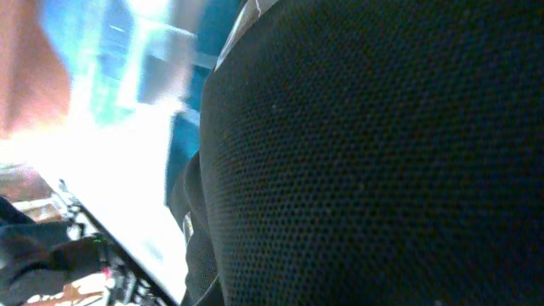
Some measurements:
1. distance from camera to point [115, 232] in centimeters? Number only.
47.7
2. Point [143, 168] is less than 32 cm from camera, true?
no
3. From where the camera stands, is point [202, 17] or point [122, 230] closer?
point [202, 17]
